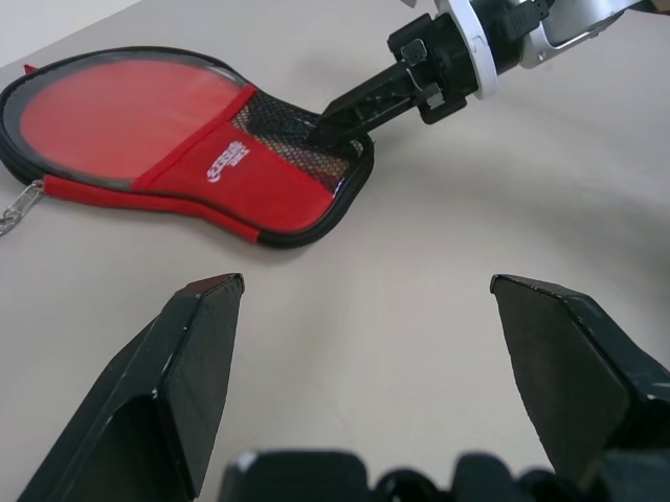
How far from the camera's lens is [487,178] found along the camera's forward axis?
30.6 centimetres

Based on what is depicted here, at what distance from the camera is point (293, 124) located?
0.991 ft

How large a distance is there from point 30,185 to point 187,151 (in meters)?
0.096

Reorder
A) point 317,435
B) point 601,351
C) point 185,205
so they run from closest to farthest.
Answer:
point 601,351
point 317,435
point 185,205

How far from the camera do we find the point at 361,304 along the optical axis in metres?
0.229

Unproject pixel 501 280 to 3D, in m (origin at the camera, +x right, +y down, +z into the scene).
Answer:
(0.041, 0.007, 0.102)

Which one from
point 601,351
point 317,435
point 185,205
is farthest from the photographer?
point 185,205

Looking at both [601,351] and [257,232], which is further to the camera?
[257,232]

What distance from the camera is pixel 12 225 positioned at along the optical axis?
0.241m

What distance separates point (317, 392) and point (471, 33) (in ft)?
0.669

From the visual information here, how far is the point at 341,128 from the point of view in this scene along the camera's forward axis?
0.907 feet

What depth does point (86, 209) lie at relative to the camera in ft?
0.827

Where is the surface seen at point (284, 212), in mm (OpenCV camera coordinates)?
(-31, -24, 249)

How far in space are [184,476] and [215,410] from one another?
15 millimetres

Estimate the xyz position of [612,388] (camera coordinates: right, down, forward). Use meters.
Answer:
(0.042, 0.021, 0.062)

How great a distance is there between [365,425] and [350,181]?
0.510 ft

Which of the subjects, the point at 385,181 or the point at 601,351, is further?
the point at 385,181

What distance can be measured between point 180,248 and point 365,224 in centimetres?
11.5

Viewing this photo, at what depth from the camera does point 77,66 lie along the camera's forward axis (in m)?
0.339

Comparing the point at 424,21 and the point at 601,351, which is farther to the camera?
the point at 424,21

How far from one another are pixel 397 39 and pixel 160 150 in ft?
0.564

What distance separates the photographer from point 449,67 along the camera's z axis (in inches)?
9.15

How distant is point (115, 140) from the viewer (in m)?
0.286
